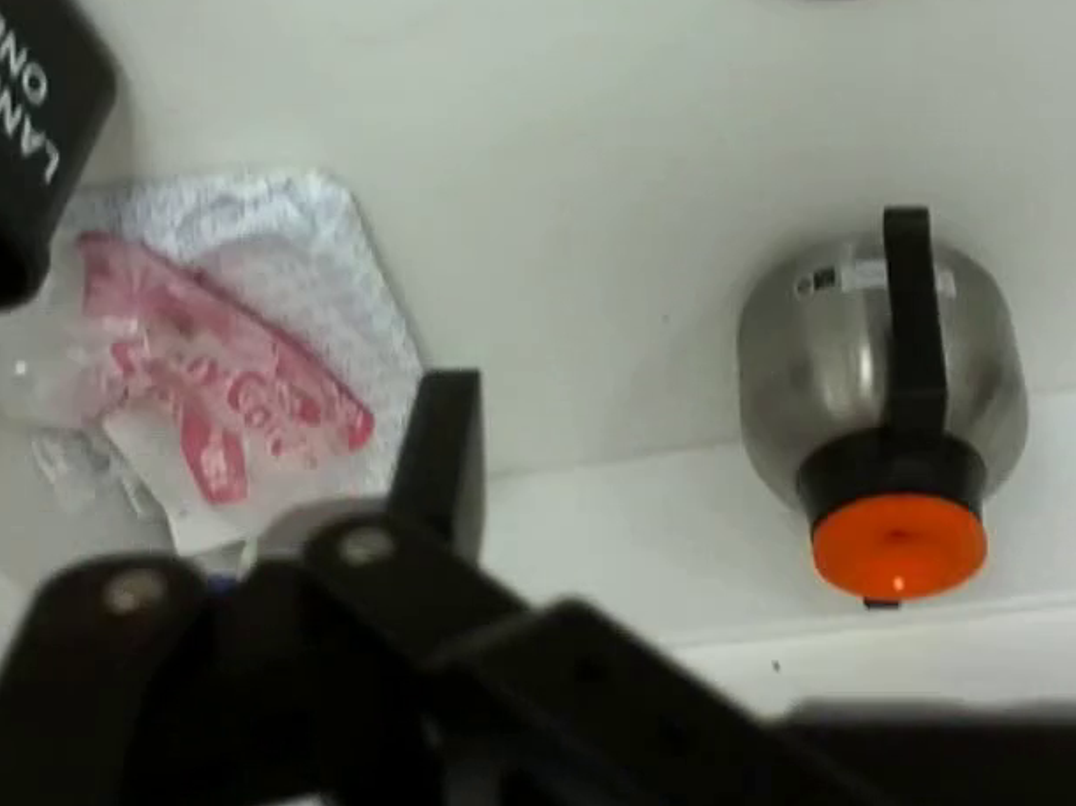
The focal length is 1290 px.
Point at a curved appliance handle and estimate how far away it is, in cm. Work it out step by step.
Pixel: (906, 231)
Endpoints: (913, 208), (917, 440)
Size in pixels = √((917 - 913)² + (440 - 208)²) = 232 px
Real size ≈ 12.1 cm
Distance = focal length · real size / size in pixels = 1290 · 12.1 / 232 = 67.3 cm
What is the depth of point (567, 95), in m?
0.719
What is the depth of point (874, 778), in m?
0.087
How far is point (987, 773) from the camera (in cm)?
9.0
